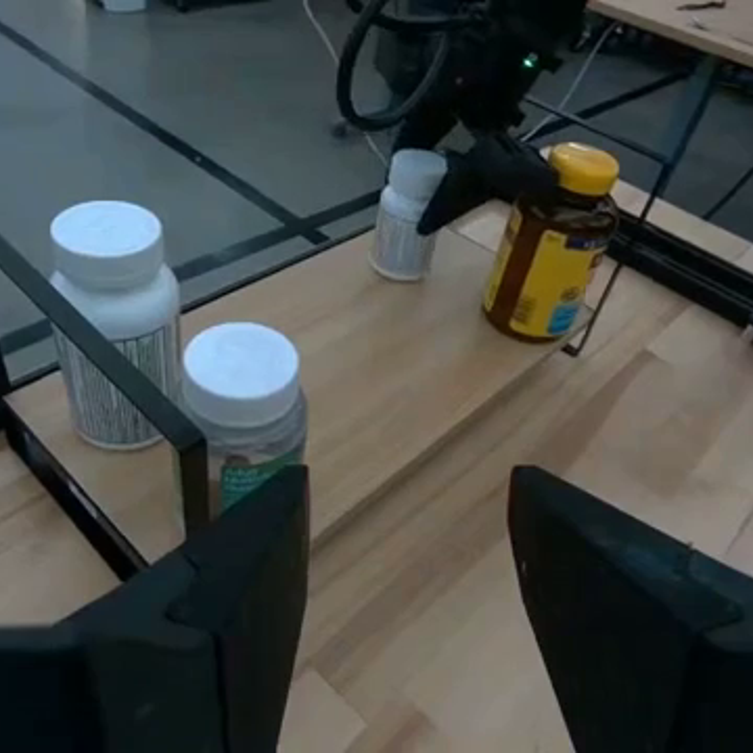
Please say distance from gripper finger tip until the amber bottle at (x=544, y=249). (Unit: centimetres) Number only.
38.7

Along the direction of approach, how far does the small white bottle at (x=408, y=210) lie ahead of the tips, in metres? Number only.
0.429

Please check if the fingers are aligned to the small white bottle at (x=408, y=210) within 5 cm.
yes

